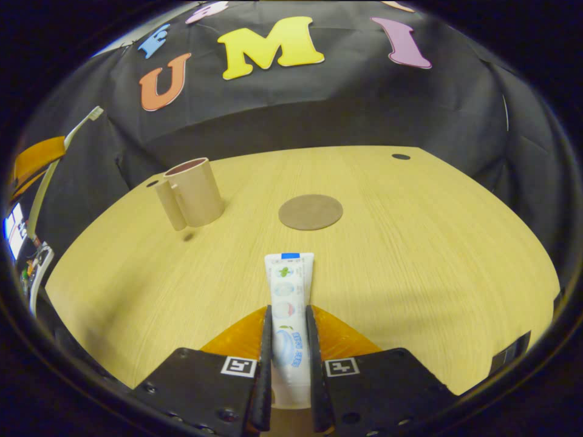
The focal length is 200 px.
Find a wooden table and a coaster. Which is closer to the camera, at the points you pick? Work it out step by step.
Wooden table: pixel (420, 243), depth ≈ 18.7 cm
Coaster: pixel (310, 212), depth ≈ 26.8 cm
Compare the depths: 18.7 < 26.8
Closer: wooden table
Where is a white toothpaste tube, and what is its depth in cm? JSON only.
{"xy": [289, 277], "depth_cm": 14.5}
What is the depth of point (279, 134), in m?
0.561
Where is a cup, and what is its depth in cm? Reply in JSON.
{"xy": [194, 193], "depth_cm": 24.7}
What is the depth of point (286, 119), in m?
0.524
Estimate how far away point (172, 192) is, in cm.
21.6
